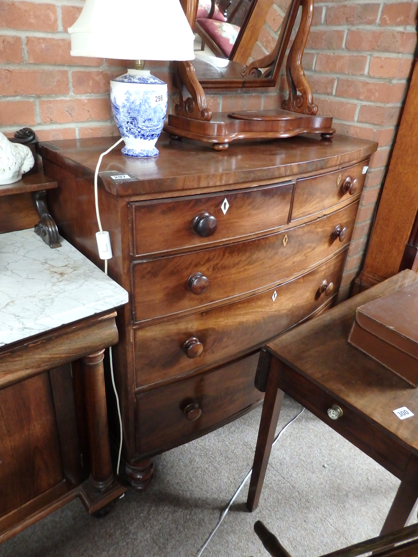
### Any idea how wide the mahogany chest of drawers at pixel 206,267 is in m? No need to be exact.
1.2

### teleop here, will the turned bun foot at pixel 140,474 fit between the pads at 0.047 metres open? Reply YES or NO.
NO.

### Calculate the distance from the turned bun foot at pixel 140,474 to the mirror base plinth at pixel 247,126. Use m. No need to be exact.
1.2

### Depth to the mirror base plinth at pixel 247,126, please. Use m. No need to be exact.
2.0

